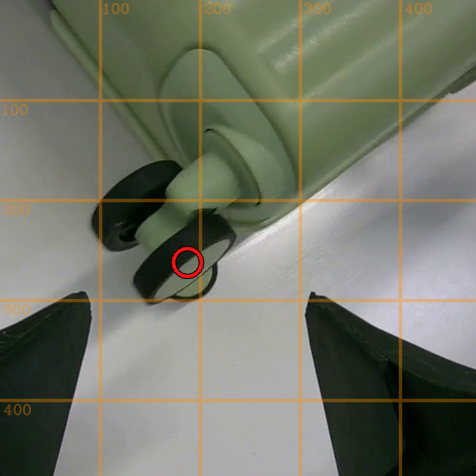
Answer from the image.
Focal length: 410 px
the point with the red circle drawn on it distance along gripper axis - 33 mm
